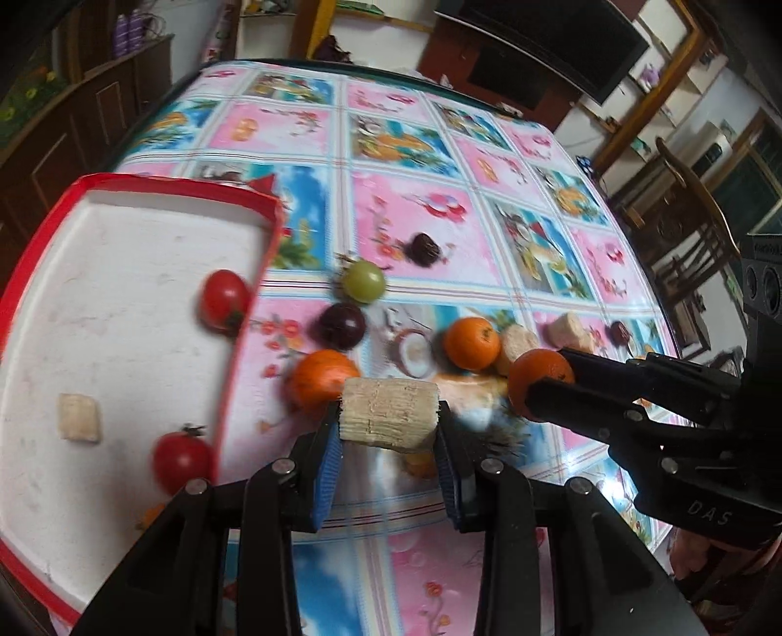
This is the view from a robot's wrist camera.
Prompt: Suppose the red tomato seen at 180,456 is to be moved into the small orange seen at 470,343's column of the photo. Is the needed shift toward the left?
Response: No

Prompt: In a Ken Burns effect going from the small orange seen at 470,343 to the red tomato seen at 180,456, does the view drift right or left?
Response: Left

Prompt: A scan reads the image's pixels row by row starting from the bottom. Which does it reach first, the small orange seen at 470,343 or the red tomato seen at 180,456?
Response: The red tomato

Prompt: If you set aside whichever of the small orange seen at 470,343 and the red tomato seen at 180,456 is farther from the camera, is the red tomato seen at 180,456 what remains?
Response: Yes

